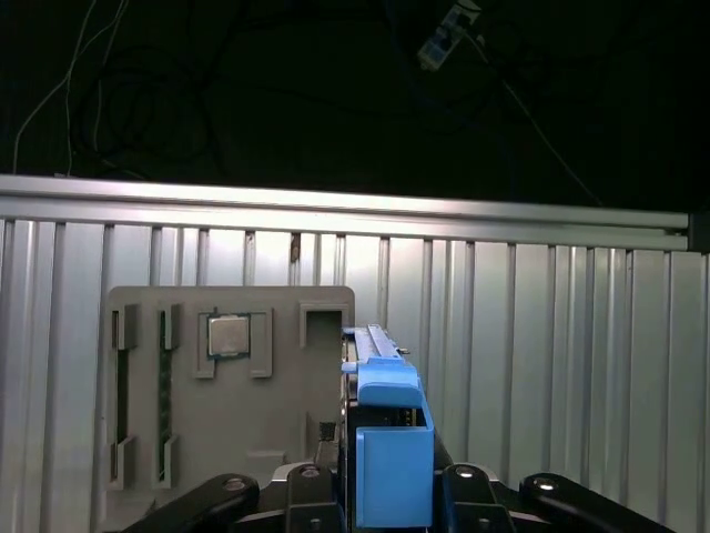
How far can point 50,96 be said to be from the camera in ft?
3.838

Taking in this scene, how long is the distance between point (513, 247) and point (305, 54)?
1.043 m

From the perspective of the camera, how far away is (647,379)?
42.1 centimetres

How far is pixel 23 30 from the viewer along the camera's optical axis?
3.836 ft

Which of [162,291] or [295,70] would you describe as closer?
[162,291]

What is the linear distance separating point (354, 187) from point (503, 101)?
0.510 meters

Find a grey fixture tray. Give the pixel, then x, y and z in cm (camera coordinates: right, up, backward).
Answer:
[221, 433], at (-11.4, -13.7, -37.0)

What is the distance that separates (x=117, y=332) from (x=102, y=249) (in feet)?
0.252

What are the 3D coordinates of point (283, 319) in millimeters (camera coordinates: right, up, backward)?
(-62, -40, -378)

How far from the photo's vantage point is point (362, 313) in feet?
1.296

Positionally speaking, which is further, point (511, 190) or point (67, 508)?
point (511, 190)

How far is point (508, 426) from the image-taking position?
0.407 m

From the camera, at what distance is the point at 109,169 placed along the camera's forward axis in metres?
1.176

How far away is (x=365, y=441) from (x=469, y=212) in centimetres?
32.6

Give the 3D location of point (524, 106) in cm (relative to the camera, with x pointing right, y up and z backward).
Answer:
(49.9, 49.0, -128.6)

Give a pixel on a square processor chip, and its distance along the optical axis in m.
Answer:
(229, 334), 0.365 m

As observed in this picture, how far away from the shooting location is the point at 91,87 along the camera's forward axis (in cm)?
117.8

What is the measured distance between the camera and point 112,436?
35.2 centimetres

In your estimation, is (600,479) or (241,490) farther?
(600,479)

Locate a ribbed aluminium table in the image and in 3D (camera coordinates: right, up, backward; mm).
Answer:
(556, 366), at (190, -90, -412)
